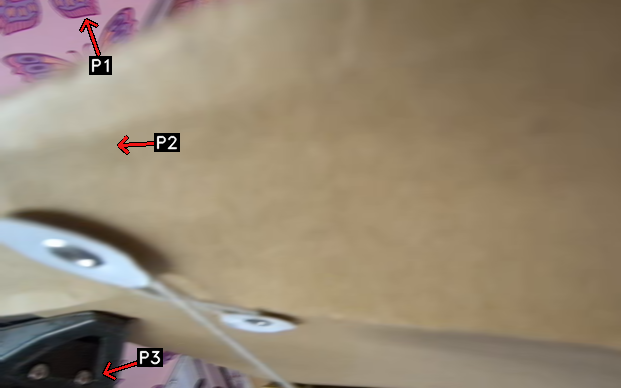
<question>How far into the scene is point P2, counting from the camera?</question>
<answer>~42 millimeters</answer>
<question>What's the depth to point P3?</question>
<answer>~174 millimeters</answer>
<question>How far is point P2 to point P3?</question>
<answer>~185 millimeters</answer>
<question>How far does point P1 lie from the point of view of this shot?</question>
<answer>~630 millimeters</answer>
